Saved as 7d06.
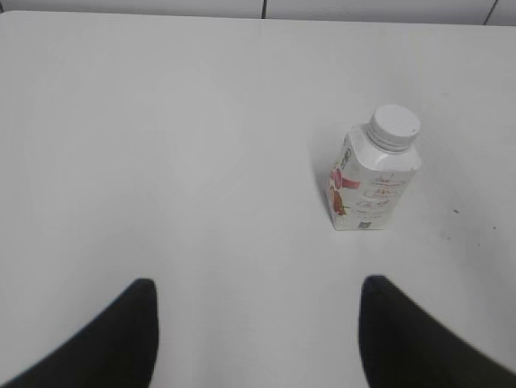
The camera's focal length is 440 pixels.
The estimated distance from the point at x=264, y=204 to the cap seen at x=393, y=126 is 153mm.
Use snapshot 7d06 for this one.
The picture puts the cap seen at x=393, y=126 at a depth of 333mm.
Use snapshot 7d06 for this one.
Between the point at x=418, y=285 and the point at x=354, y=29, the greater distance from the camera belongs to the point at x=354, y=29.
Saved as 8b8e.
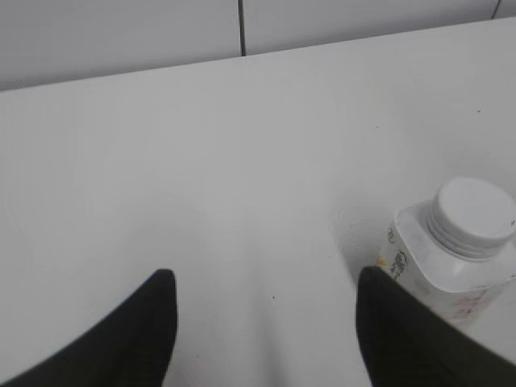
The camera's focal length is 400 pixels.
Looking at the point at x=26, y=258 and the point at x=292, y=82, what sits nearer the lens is the point at x=26, y=258.
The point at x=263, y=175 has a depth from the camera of 358mm.
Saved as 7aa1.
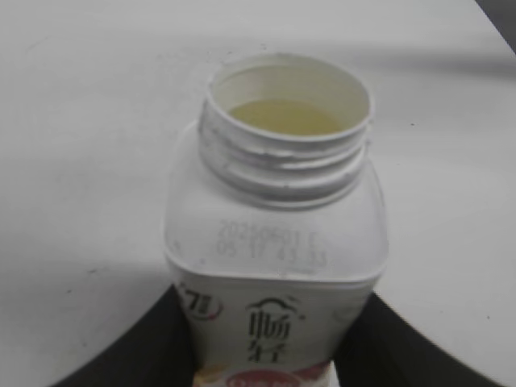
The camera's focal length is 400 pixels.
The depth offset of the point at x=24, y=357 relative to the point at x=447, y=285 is -32mm.
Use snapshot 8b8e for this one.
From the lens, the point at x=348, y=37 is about 527mm away.
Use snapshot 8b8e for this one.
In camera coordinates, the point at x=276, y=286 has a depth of 285mm.
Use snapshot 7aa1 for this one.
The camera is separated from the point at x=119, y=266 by 175mm.
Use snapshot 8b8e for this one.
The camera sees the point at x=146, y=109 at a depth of 433mm.
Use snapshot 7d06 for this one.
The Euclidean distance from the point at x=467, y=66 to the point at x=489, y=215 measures 270mm.
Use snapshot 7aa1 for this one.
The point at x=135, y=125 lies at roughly 255mm from the camera.
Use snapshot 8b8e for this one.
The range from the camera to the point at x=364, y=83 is 439mm.
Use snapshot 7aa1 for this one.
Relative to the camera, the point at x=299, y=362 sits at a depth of 98mm.
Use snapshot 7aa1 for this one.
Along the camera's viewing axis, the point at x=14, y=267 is 173mm out.
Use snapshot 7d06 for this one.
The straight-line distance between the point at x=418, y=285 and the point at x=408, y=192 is 107mm.
